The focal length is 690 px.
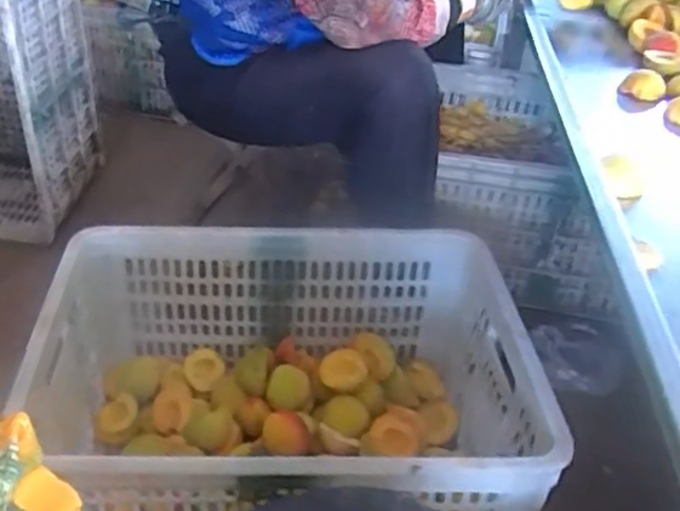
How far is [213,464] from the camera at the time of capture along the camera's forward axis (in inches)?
24.31

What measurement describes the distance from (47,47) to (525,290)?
92.2cm

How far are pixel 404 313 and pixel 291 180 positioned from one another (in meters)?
0.595

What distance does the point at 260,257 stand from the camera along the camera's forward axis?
2.933ft

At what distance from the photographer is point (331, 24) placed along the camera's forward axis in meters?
0.893

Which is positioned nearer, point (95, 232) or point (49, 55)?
point (95, 232)

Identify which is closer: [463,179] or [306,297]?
[306,297]

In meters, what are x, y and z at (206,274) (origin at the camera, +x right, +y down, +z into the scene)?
(-0.177, 0.025, 0.901)

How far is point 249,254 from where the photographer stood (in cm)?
88.9

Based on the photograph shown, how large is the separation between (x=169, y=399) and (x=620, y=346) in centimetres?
67.9

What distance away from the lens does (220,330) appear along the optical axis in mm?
970

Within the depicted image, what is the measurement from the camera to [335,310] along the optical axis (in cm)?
96.2

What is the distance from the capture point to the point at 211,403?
93.8cm

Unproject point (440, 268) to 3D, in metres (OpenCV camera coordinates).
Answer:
(0.126, 0.014, 0.912)

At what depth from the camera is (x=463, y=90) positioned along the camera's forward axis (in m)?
1.346

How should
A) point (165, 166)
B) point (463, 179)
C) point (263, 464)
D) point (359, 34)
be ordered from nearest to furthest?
point (263, 464) < point (359, 34) < point (463, 179) < point (165, 166)

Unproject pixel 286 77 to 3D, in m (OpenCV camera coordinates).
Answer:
(-0.078, -0.259, 0.978)

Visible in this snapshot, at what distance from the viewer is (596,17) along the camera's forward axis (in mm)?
1202

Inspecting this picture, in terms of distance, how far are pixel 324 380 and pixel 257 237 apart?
21.0 cm

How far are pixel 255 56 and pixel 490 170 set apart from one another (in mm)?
397

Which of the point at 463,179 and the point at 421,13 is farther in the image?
the point at 463,179

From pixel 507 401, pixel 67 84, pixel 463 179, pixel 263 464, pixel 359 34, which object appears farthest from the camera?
pixel 67 84

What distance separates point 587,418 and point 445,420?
21.9 cm
